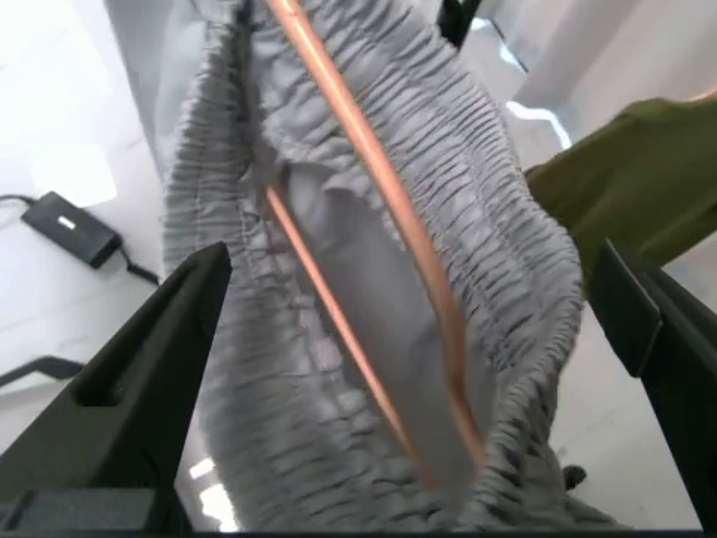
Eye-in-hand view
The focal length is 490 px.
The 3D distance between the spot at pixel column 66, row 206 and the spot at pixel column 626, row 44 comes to 143.4cm.
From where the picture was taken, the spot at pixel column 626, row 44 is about 117.8cm away.
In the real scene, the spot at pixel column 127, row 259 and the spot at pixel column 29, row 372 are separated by 37.2cm, point to point.
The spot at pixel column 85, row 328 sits 111.4cm from the camera.
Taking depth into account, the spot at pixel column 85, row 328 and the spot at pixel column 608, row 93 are 144.8cm apart.
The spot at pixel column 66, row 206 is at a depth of 115.9cm.
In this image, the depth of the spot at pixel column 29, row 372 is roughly 87.9cm.
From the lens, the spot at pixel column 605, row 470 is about 113.8cm away.
